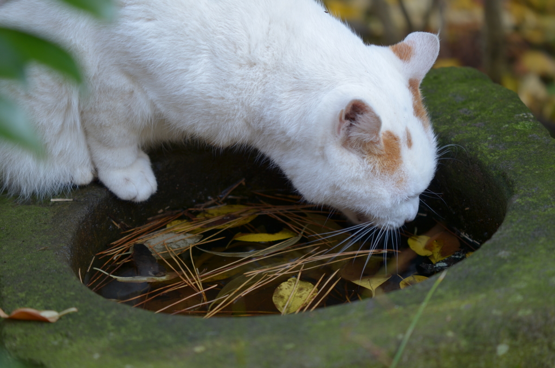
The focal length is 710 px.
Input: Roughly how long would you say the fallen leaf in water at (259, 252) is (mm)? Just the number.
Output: 70
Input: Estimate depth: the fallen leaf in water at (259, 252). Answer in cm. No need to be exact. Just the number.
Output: 48
